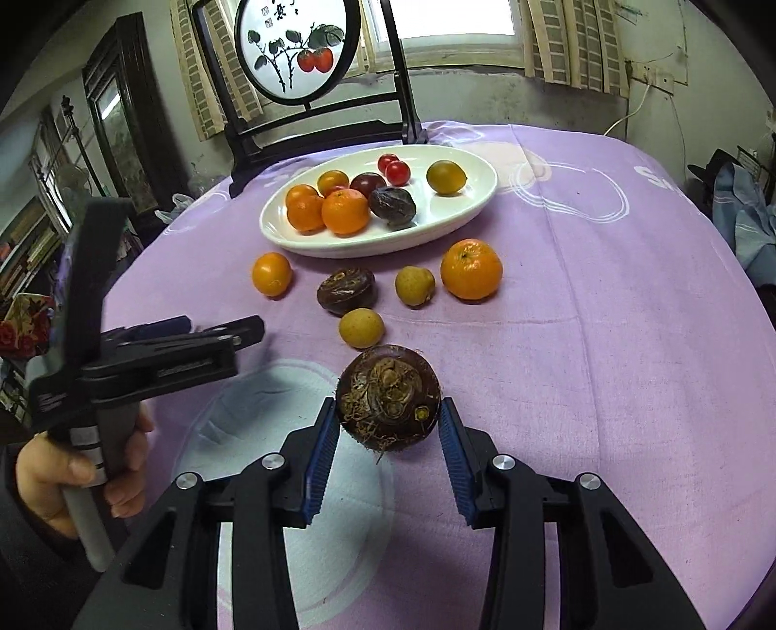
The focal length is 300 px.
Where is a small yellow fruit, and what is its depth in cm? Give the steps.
Location: (361, 328)
Endpoints: (343, 340), (380, 317)
Size in pixels = √((380 - 343)² + (340 - 317)²) = 44 px
Real size ≈ 2.7 cm
Depth = focal length × real size / size in pixels = 300 × 2.7 / 44 = 18.4 cm
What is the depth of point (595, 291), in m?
0.182
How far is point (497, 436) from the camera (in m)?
0.140
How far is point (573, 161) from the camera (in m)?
0.309
